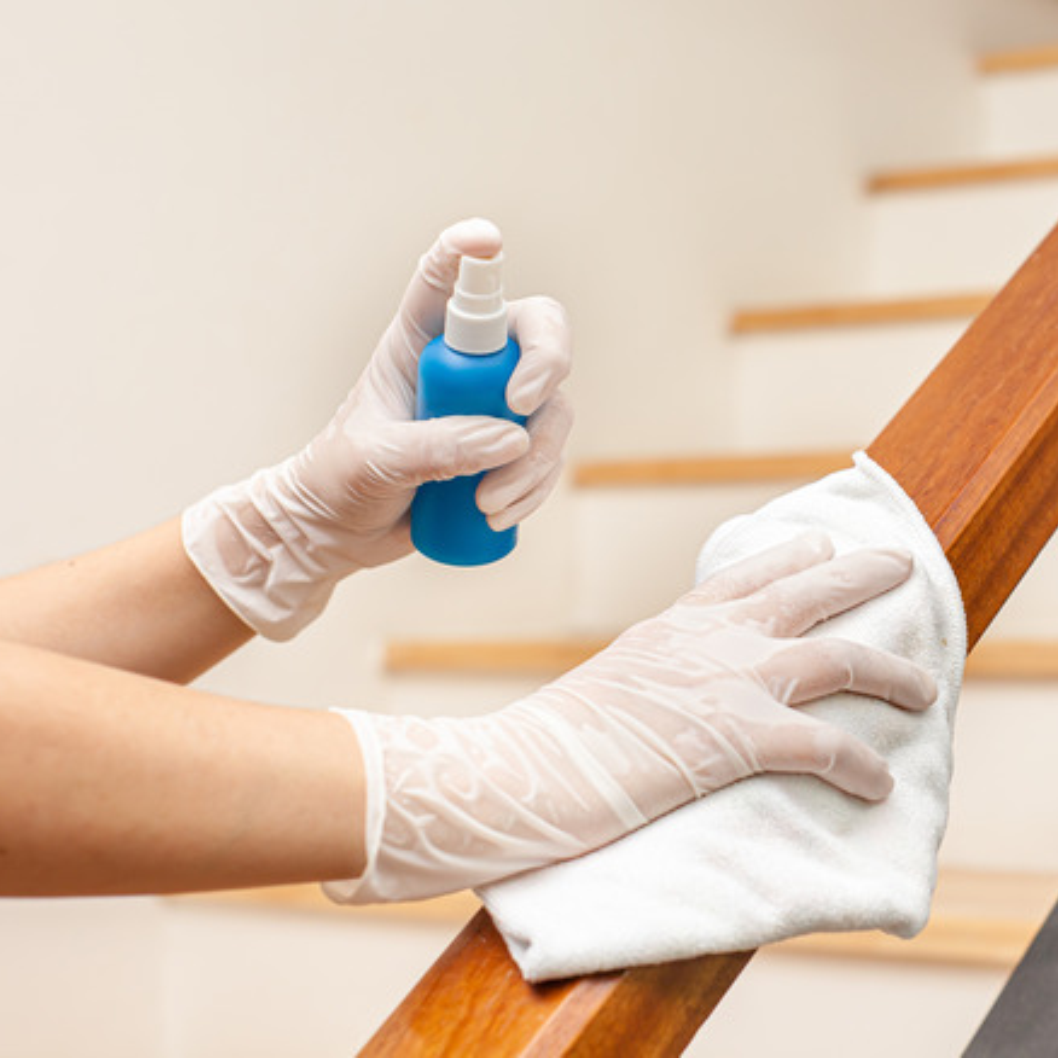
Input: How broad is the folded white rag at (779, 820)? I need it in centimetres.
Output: 14.1
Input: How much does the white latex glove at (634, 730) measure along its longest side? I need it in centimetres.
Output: 22.8
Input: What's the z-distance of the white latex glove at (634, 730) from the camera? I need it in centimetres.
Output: 96.2
